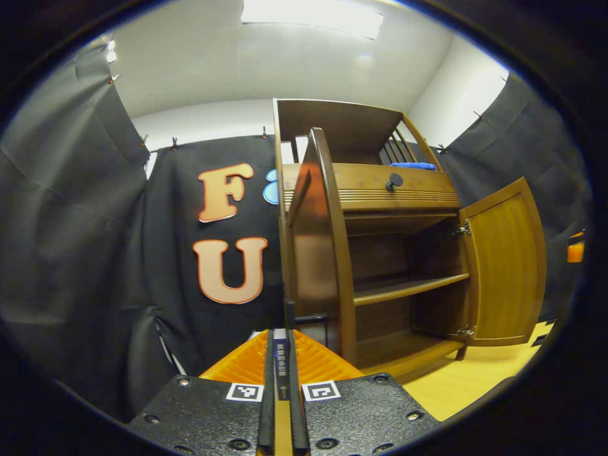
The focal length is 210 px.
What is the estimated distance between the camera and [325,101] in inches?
28.81

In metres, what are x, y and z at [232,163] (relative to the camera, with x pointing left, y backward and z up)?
(0.375, -0.984, 0.398)

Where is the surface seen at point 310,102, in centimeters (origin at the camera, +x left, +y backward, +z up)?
(-4.6, -73.3, 62.5)

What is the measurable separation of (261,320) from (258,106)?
2.256 m

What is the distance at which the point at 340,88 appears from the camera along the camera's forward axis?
1.881 meters

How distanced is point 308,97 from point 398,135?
5.947 ft

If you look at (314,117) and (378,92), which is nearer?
(314,117)

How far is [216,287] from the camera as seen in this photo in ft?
2.681

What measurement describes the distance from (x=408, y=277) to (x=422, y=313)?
0.209 m

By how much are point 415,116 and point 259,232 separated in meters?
2.715

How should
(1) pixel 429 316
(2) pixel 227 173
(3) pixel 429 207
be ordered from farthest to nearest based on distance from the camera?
(2) pixel 227 173
(1) pixel 429 316
(3) pixel 429 207

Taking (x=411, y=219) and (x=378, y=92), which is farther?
(x=378, y=92)

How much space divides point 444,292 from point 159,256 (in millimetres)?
1224

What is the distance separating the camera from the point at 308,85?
6.011 ft

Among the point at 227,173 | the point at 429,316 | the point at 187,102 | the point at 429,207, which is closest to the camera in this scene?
the point at 429,207

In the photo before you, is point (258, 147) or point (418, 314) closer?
point (418, 314)

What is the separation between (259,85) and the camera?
176.1 cm

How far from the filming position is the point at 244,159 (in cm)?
99.7

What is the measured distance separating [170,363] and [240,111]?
249.5 centimetres

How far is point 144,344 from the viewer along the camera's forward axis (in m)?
0.498

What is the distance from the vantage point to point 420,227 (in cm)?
68.0

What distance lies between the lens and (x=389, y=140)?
94.4 centimetres

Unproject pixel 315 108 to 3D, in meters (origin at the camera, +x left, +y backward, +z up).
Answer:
(-0.068, -0.768, 0.608)
